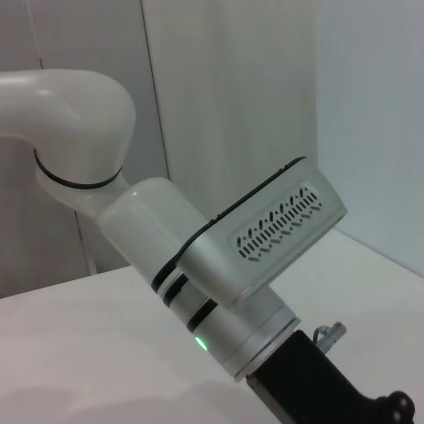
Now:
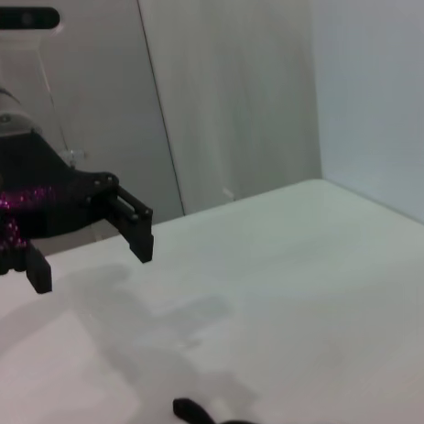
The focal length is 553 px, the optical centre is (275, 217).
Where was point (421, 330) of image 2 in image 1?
[413, 387]
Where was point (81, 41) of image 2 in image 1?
[87, 69]
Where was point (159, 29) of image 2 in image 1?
[166, 62]
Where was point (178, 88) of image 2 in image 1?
[180, 119]
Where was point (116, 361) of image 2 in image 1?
[105, 404]
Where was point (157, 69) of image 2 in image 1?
[160, 99]
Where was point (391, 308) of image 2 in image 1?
[383, 362]
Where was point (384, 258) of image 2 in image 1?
[378, 309]
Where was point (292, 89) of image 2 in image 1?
[293, 129]
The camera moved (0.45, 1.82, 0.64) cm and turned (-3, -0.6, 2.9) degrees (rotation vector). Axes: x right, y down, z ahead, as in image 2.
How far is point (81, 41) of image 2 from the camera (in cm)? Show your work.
Match in image 1: (87, 69)
Lens distortion: small
Without the rotation = (87, 69) rotated by (3, 0.6, -2.9) degrees = (83, 48)
Parallax in y = 48 - 41 = 7 px, too small to triangulate
Estimated depth ≈ 185.8 cm
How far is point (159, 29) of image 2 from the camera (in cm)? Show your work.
Match in image 1: (166, 62)
Lens distortion: small
Without the rotation = (166, 62) rotated by (3, 0.6, -2.9) degrees = (162, 36)
Parallax in y = 36 - 29 = 7 px, too small to triangulate
Estimated depth ≈ 185.6 cm
